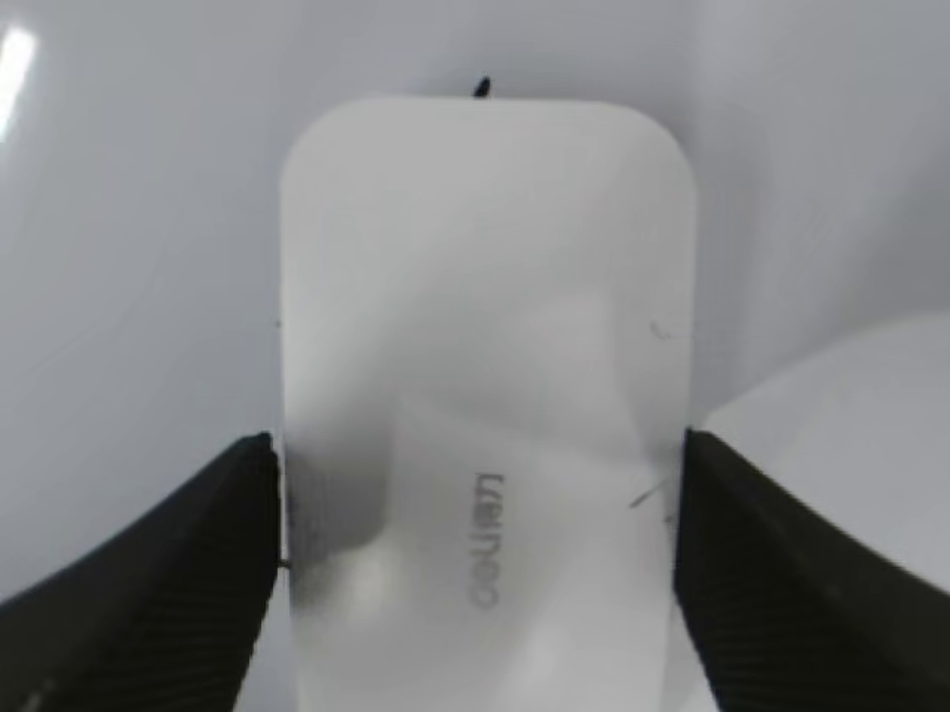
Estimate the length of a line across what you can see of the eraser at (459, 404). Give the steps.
Actual size ≈ 6.0 cm
Edge pixels: (284, 404), (686, 404)
Size in pixels = 686 - 284 = 402 px
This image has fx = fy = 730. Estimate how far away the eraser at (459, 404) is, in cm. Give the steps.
Depth = focal length × actual size / size in pixels = 730 × 6.0 / 402 = 10.9 cm
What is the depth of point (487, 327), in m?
0.107
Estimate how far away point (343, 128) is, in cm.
10.3
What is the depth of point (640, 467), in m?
0.110
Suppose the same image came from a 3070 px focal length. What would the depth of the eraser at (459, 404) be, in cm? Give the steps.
Depth = focal length × actual size / size in pixels = 3070 × 6.0 / 402 = 45.8 cm
